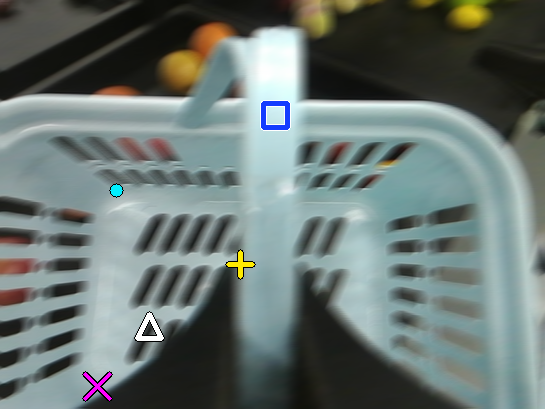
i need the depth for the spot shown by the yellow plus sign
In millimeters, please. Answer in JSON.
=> {"estimate_mm": 86}
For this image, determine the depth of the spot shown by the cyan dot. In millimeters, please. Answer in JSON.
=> {"estimate_mm": 327}
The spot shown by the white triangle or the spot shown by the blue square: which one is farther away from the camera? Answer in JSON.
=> {"estimate": "spot shown by the white triangle"}
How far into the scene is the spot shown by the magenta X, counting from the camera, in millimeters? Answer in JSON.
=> {"estimate_mm": 305}
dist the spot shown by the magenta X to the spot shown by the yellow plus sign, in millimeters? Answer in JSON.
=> {"estimate_mm": 277}
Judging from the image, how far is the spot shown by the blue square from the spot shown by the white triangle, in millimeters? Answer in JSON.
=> {"estimate_mm": 273}
